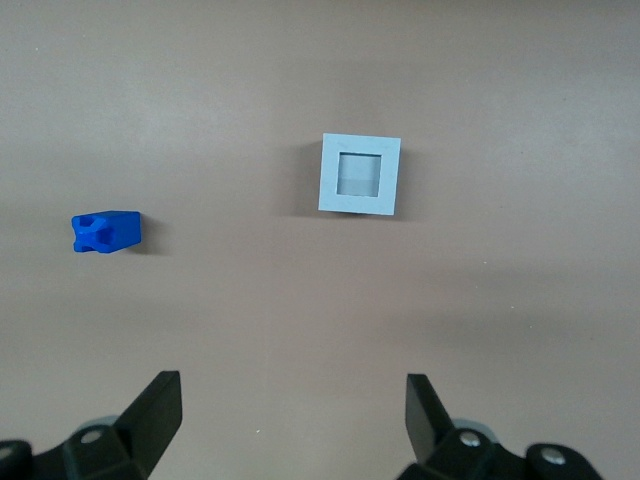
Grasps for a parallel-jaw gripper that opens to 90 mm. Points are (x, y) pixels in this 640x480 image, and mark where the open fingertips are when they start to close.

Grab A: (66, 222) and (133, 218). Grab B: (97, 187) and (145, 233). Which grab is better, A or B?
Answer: A

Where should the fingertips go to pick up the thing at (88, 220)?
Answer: [[77, 210], [125, 254]]

